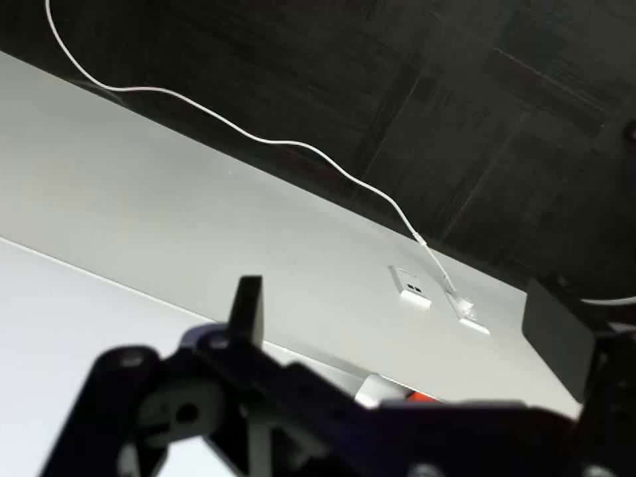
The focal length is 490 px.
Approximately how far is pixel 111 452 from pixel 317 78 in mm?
1262

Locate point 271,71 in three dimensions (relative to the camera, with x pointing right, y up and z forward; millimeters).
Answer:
(-121, 429, 1245)

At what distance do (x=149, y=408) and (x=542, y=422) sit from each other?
0.251 ft

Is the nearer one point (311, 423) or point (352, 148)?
point (311, 423)

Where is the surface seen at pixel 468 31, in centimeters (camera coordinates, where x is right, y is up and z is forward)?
(37.5, 52.0, 123.9)

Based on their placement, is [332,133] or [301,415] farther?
[332,133]

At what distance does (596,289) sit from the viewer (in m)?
1.566

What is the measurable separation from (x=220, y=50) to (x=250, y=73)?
92mm

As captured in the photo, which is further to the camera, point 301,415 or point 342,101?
point 342,101

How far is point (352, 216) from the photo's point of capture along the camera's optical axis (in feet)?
4.459

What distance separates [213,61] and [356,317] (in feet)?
2.553

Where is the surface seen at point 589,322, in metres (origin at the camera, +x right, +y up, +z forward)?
(0.071, -0.022, 0.129)

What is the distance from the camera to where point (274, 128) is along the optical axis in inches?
51.29

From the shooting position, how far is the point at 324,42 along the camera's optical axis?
122.5 centimetres

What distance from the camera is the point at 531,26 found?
124.4 cm

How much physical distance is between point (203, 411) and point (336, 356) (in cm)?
59.2

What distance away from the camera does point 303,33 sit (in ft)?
3.980

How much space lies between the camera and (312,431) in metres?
0.081

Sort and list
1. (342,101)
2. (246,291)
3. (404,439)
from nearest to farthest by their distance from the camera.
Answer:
(404,439)
(246,291)
(342,101)

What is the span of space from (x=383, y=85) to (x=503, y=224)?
0.549m

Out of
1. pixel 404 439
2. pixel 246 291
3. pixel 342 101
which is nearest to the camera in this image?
pixel 404 439

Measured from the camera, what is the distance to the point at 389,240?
132.1 cm

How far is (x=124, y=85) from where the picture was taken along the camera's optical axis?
1.240m
